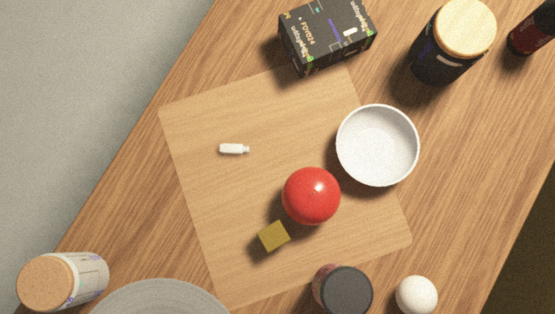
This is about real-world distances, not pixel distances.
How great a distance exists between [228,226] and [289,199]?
113 millimetres

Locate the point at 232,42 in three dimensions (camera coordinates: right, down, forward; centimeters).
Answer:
(-7.1, -17.9, 82.0)

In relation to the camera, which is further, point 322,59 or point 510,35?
point 510,35

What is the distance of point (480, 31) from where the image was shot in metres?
0.692

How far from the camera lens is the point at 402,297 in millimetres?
718

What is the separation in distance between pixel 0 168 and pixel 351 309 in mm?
1340

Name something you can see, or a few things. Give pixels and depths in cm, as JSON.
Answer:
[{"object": "box", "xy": [325, 33], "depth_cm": 75.5}, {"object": "ball", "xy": [416, 295], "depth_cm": 70.8}, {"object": "bowl", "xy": [377, 144], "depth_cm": 79.3}, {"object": "jar", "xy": [452, 42], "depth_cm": 68.9}]

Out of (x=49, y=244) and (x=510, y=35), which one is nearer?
(x=510, y=35)

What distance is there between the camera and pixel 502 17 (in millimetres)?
837

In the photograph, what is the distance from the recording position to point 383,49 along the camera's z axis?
2.703 feet

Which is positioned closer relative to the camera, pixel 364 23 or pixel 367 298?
pixel 367 298

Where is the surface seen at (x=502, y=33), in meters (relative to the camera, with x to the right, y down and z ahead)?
(0.356, -0.195, 0.833)

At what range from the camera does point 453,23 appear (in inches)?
27.30

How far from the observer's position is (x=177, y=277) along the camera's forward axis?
29.89 inches

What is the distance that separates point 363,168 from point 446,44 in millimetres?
211

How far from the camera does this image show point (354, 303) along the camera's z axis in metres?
0.639

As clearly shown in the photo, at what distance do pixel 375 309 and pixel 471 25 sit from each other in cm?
41.4

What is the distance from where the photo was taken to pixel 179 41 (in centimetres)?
167.3
